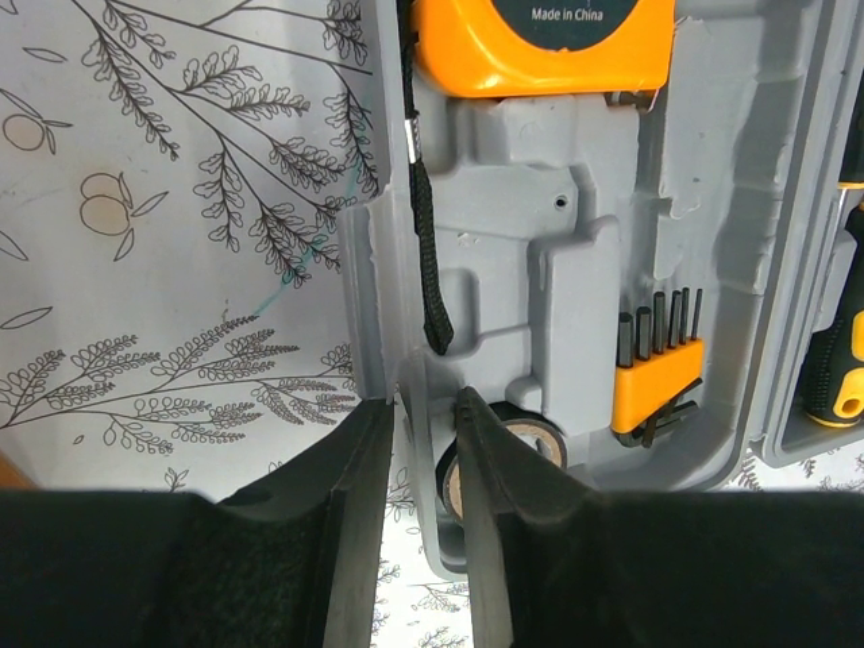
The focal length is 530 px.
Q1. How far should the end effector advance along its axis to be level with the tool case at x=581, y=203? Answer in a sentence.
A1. Moving straight along its axis, the tool tip reaches the level of the tool case after 3.4 cm.

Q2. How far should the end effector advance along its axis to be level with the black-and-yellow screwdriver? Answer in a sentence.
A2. Moving straight along its axis, the tool tip reaches the level of the black-and-yellow screwdriver after 3.3 cm.

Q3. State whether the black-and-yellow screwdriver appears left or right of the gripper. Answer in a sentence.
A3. The lateral correction needed for the black-and-yellow screwdriver is to the right.

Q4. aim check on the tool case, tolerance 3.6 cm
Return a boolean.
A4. False

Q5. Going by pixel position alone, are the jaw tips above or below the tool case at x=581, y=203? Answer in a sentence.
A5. The jaw tips appear below the tool case at x=581, y=203 in the image.

